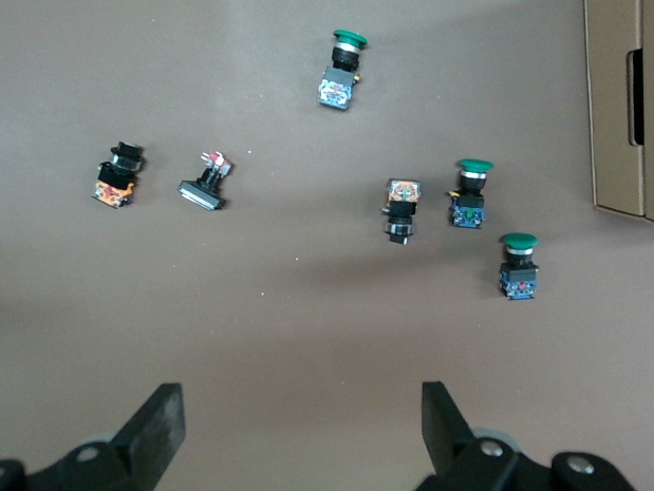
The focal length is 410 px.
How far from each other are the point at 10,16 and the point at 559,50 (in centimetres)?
62.4

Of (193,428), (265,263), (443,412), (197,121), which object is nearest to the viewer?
(443,412)

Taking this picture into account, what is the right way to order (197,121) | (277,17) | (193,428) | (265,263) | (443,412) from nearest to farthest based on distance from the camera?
(443,412), (277,17), (197,121), (265,263), (193,428)

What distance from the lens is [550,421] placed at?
0.575 metres

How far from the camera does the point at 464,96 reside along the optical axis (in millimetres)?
469

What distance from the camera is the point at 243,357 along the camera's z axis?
569 mm

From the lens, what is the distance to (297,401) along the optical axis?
58.4 centimetres

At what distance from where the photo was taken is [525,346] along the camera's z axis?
0.547 m

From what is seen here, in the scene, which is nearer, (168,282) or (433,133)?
(433,133)

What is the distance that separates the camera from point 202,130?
1.611 ft

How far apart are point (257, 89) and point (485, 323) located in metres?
0.414

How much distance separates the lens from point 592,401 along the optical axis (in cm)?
56.4

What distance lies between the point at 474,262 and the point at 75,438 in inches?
25.29

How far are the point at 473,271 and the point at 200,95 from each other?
1.313 feet

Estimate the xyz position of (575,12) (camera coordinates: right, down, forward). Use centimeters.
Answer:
(27.1, -25.5, 44.1)

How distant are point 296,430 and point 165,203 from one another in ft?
1.217

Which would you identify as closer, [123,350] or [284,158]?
[284,158]

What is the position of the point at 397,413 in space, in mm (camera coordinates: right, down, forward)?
(101, 240, 582)

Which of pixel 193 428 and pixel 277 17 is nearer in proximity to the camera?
pixel 277 17

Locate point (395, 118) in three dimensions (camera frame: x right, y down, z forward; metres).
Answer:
(0.080, -0.149, 0.478)

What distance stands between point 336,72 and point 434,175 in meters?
0.166

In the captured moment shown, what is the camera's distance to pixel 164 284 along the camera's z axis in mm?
546

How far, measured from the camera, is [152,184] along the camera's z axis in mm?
510
